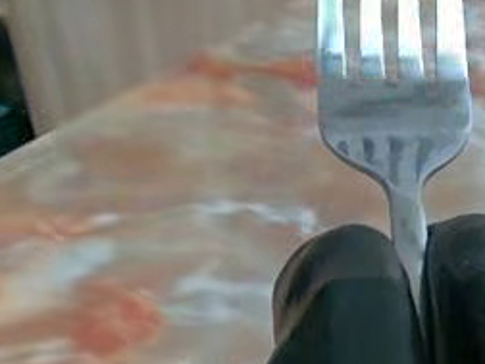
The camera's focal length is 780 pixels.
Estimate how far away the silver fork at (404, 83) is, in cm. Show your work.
Physical size ≈ 2.4 cm
Edge pixels: (320, 86), (469, 81)
Size in the image = sqrt((469 - 320)^2 + (86 - 81)^2) = 149 px
Distance = focal length * physical size / size in the image = 780 * 2.4 / 149 = 12.6 cm
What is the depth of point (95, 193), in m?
0.40
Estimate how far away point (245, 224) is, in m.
0.38
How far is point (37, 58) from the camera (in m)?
1.20
